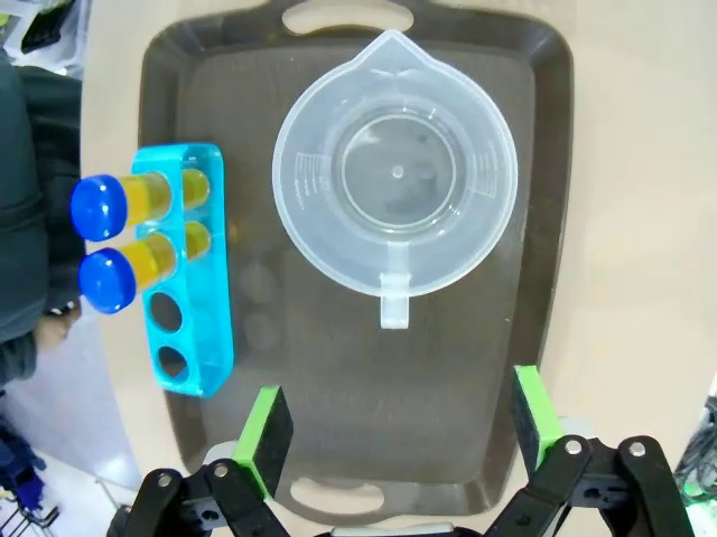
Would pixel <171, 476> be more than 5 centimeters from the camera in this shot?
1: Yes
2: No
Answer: 1
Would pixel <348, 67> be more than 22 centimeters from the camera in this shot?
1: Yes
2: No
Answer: 2
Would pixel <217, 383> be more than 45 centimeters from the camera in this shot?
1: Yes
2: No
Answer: 2
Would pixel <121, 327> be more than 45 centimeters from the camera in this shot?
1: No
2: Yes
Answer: 1
